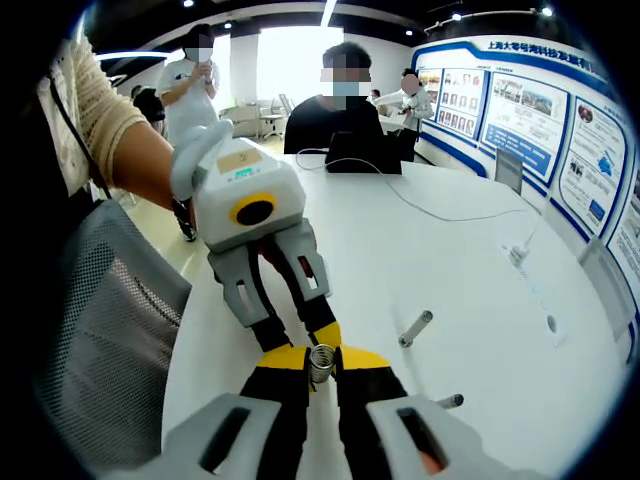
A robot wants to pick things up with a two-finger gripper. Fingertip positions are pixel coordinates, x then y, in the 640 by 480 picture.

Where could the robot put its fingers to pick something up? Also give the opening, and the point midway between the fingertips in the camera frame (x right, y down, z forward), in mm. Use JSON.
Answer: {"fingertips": [[396, 314], [433, 346]], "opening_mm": 53, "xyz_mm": [92, 84, 187]}

